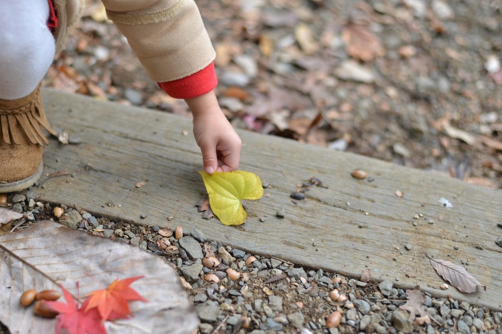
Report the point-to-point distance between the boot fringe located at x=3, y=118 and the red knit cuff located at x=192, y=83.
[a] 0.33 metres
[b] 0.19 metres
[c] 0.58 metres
b
